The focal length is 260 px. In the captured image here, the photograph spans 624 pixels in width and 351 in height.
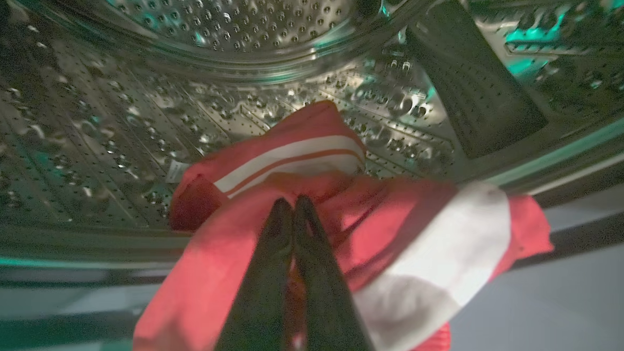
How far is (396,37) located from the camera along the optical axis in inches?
12.54

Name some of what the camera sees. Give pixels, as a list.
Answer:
- dimpled steel drum (96,142)
- clothes (424,253)
- dark ribbed paddle (471,89)

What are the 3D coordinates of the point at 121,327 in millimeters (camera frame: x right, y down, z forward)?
(-91, 73, 118)

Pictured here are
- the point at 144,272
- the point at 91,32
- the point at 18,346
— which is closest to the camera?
the point at 18,346

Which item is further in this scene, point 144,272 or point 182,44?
point 182,44

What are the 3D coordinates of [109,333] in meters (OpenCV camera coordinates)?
(-0.094, 0.074, 0.114)

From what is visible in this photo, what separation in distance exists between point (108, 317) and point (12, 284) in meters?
0.041

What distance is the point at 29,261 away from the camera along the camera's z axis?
106 mm

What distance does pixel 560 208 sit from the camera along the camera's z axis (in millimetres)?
121

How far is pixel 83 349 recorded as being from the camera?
0.344ft

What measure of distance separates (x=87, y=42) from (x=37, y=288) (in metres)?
0.269

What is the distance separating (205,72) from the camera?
1.085 ft

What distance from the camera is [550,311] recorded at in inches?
4.39

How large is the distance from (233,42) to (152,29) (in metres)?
0.092

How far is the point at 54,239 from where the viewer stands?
0.119m

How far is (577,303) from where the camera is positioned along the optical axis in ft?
0.347

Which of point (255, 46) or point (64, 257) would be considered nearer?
point (64, 257)

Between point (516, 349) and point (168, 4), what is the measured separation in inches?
15.43
